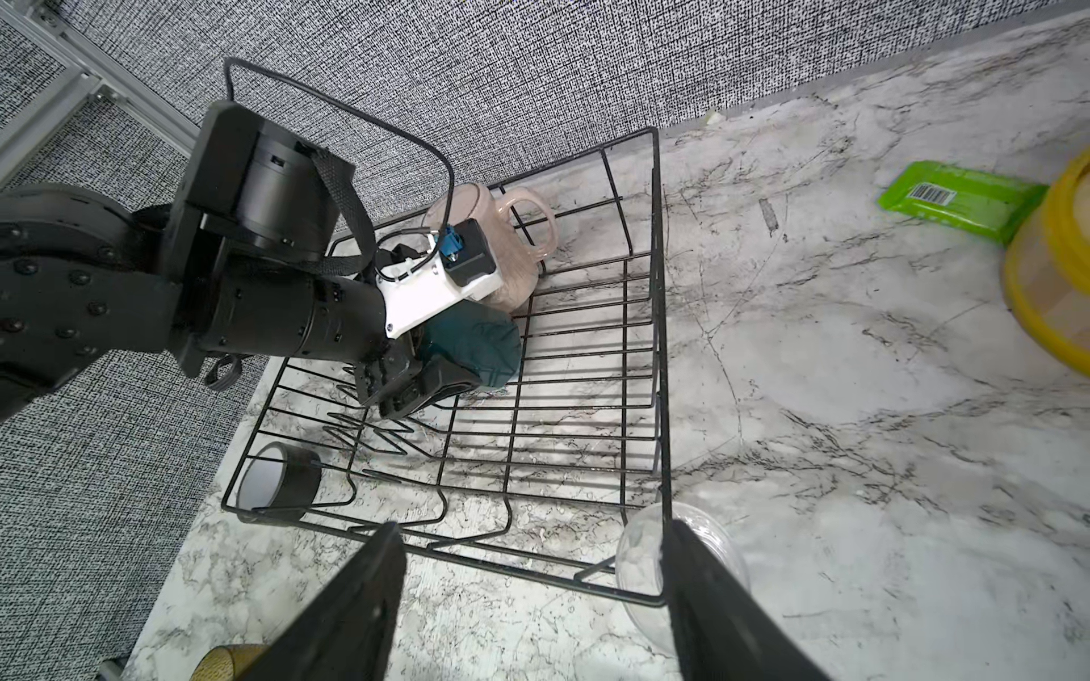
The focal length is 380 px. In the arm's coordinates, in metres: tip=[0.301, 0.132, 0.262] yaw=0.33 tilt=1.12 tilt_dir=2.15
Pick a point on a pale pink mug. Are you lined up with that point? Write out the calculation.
Pale pink mug: pixel (520, 278)
Where the gripper would land if lowered straight down: (688, 589)
Gap right in the image ≈ -0.107 m
Gap up in the image ≈ 0.267 m
Image right, in the arm's axes = (cos(yaw), sin(yaw)) = (cos(0.33), sin(0.33)) = (0.946, 0.324)
Image up, in the arm's axes = (-sin(yaw), cos(yaw)) = (-0.324, 0.946)
Move = gap right × image right + gap up × image up = -0.107 × (0.946, 0.324) + 0.267 × (-0.324, 0.946) = (-0.188, 0.218) m
Target = tip + move = (0.301, 0.132) + (-0.188, 0.218) = (0.113, 0.350) m
Length of the move = √((-0.188)² + 0.218²) = 0.288 m
Lined up (within 0.02 m)? 0.288 ≥ 0.02, so no
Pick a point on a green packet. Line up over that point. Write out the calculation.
Green packet: pixel (960, 198)
Where the gripper would land if lowered straight down: (688, 589)
Gap right in the image ≈ 0.257 m
Gap up in the image ≈ 0.234 m
Image right, in the arm's axes = (cos(yaw), sin(yaw)) = (cos(0.33), sin(0.33)) = (0.946, 0.324)
Image up, in the arm's axes = (-sin(yaw), cos(yaw)) = (-0.324, 0.946)
Move = gap right × image right + gap up × image up = 0.257 × (0.946, 0.324) + 0.234 × (-0.324, 0.946) = (0.167, 0.305) m
Target = tip + move = (0.301, 0.132) + (0.167, 0.305) = (0.468, 0.437) m
Length of the move = √(0.167² + 0.305²) = 0.348 m
Already lined up (within 0.02 m)? 0.348 ≥ 0.02, so no
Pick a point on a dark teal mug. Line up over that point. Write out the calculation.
Dark teal mug: pixel (472, 347)
Where the gripper would land if lowered straight down: (688, 589)
Gap right in the image ≈ -0.121 m
Gap up in the image ≈ 0.158 m
Image right, in the arm's axes = (cos(yaw), sin(yaw)) = (cos(0.33), sin(0.33)) = (0.946, 0.324)
Image up, in the arm's axes = (-sin(yaw), cos(yaw)) = (-0.324, 0.946)
Move = gap right × image right + gap up × image up = -0.121 × (0.946, 0.324) + 0.158 × (-0.324, 0.946) = (-0.166, 0.110) m
Target = tip + move = (0.301, 0.132) + (-0.166, 0.110) = (0.135, 0.242) m
Length of the move = √((-0.166)² + 0.110²) = 0.199 m
Already lined up (within 0.02 m)? 0.199 ≥ 0.02, so no
